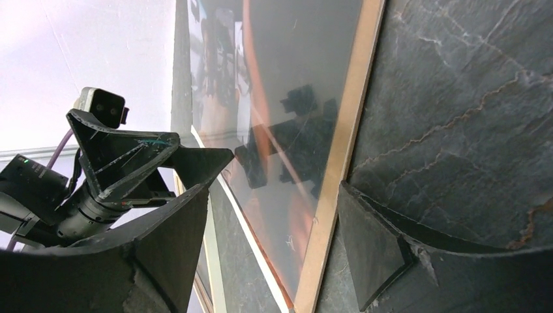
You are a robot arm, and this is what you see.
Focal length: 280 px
between point (147, 49) and point (337, 191) which is further from camera
Tell me briefly. -> Point (147, 49), I'd say.
What is the depth value of point (255, 284)? Roughly is fine. Tell me briefly. -> I'd say 33 centimetres.
Measure the straight-line distance from point (255, 284) to point (315, 228). Roughly is fine. Tell me briefly. -> 19 centimetres or so.
Point (337, 191) to point (147, 49), how far? Roughly is fine. Tell me briefly. -> Roughly 69 centimetres in a straight line.
camera to point (178, 59) distance pls
Roughly is fine. Tell me briefly. -> About 63 centimetres.
How much is the distance from point (215, 166) to point (178, 59)? Roughly is fine. Tell me briefly. -> The distance is about 41 centimetres.
Need depth of point (169, 232) from the camera. Roughly is fine. Tell me briefly. -> Somewhere near 9 centimetres.
Range to point (215, 166)? Roughly is fine. Tell me briefly. -> It's roughly 33 centimetres from the lens.
